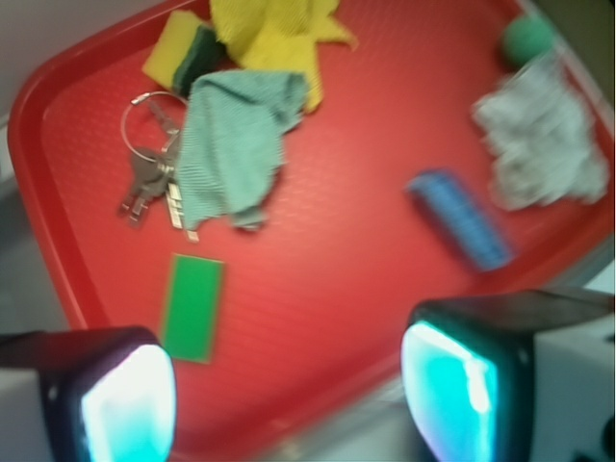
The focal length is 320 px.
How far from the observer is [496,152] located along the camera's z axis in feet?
0.775

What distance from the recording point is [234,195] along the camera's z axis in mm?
214

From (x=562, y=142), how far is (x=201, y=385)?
319 millimetres

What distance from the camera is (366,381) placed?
205 millimetres

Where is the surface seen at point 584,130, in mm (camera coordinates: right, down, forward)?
(233, -84, 228)

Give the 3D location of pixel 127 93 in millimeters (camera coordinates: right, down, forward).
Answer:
(-131, -113, 244)

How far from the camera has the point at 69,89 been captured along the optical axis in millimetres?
245

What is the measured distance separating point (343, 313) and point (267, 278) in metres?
0.057

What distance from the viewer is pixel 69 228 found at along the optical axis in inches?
8.96

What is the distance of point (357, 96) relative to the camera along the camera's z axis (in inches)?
9.55

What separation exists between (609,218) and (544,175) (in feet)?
0.205

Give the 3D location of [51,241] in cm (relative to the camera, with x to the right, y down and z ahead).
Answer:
(-17.1, 0.4, 21.4)

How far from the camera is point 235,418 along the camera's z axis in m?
0.207

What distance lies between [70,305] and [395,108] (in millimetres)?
274

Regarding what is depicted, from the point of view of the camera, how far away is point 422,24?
255 mm

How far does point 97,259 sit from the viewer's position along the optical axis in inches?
8.88

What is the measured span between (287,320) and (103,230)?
5.89 inches

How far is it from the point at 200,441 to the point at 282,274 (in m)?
0.125
